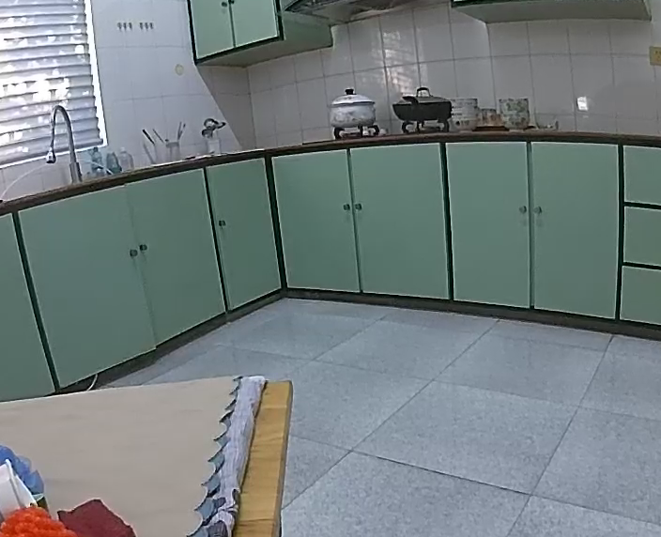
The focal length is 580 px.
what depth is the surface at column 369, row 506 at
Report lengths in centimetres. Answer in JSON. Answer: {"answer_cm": 120.1}
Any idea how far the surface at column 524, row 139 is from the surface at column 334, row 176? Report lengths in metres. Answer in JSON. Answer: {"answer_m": 0.902}
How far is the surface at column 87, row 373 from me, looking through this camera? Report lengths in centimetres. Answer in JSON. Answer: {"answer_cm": 203.5}
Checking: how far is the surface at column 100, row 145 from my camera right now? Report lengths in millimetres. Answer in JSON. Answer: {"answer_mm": 2644}
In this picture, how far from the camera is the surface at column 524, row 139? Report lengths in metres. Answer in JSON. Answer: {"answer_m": 2.104}
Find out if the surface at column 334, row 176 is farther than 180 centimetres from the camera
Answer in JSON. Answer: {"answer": true}
